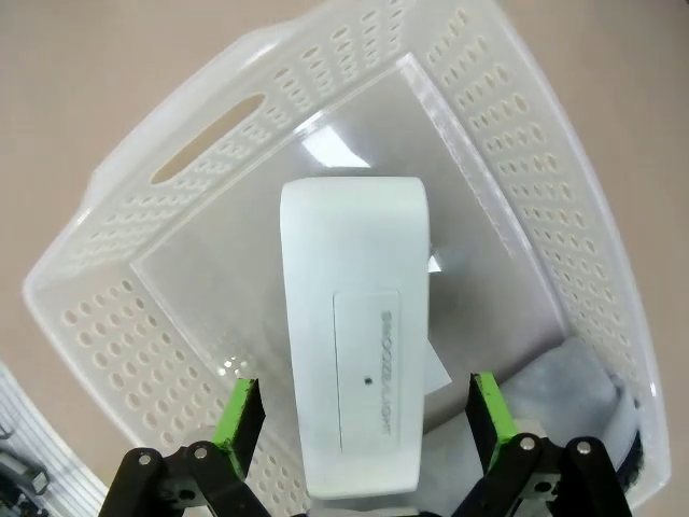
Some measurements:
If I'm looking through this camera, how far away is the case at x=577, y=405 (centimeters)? The case at x=577, y=405 is at a depth of 15.8 cm.
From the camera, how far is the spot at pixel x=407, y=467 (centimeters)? Measured from the camera, the spot at pixel x=407, y=467 is 15.1 cm away.
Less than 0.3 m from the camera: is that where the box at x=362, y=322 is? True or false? true
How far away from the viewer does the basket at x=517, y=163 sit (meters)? In camera coordinates, the basket at x=517, y=163 has a depth of 0.149 m.
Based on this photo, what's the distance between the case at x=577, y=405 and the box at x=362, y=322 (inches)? Measured point to point, the case at x=577, y=405 and the box at x=362, y=322 are 4.7 in apart.
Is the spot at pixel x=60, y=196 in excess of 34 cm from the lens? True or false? false
